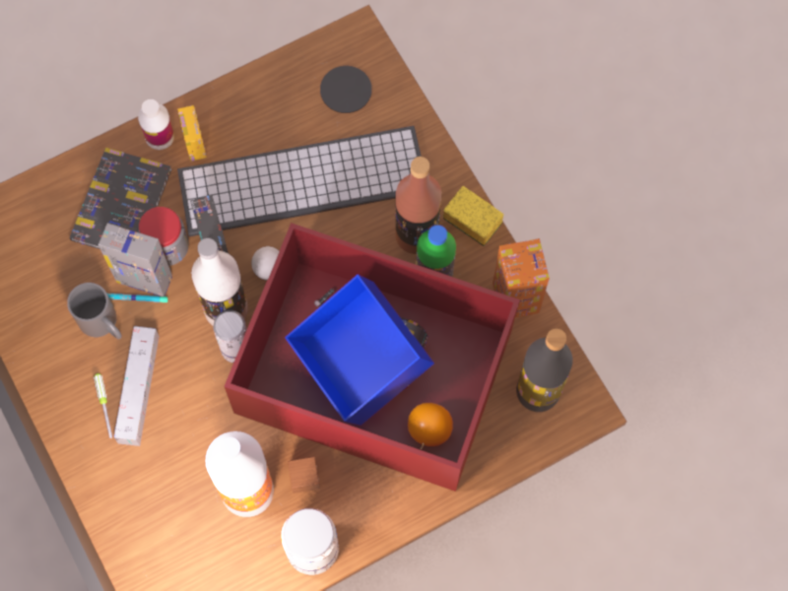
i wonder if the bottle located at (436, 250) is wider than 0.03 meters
yes
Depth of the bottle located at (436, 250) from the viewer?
2.56 meters
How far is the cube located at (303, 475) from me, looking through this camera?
2.55 meters
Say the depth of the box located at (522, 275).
2.52 meters
